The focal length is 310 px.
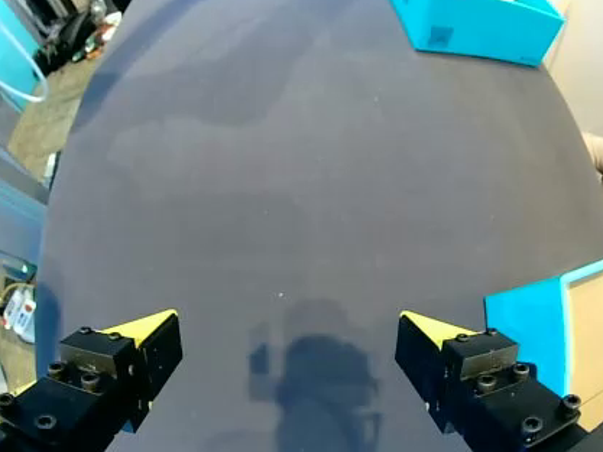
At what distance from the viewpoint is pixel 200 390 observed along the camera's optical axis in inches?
11.94

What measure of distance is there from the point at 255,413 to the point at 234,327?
106mm

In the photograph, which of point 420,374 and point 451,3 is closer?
point 420,374

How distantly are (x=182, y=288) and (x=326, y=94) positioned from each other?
0.33 metres

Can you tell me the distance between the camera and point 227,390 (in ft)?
0.99

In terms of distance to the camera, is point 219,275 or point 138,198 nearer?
point 219,275

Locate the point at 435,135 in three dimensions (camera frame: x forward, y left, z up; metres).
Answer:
(0.386, -0.191, 0.125)

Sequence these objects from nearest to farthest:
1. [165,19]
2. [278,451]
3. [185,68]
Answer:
[278,451]
[185,68]
[165,19]

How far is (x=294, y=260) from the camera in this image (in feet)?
1.13

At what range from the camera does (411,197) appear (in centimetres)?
36.1

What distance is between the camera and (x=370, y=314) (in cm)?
32.3

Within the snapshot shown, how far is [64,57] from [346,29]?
8.119 ft

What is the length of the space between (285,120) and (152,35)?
1.307 ft

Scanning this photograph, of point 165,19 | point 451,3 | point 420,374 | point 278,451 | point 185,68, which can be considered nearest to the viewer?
point 420,374

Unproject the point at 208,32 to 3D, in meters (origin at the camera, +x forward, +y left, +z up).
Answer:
(0.479, 0.176, 0.370)

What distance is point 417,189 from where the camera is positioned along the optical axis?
14.30 inches

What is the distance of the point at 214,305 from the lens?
33.3 cm

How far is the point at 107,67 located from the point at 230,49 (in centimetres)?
28.1

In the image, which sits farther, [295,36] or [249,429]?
[295,36]

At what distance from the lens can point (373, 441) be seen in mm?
277

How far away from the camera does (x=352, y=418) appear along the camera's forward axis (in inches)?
11.35

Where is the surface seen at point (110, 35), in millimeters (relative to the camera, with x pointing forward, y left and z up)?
(1609, 1423, 1407)

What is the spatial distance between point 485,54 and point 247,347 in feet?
2.00
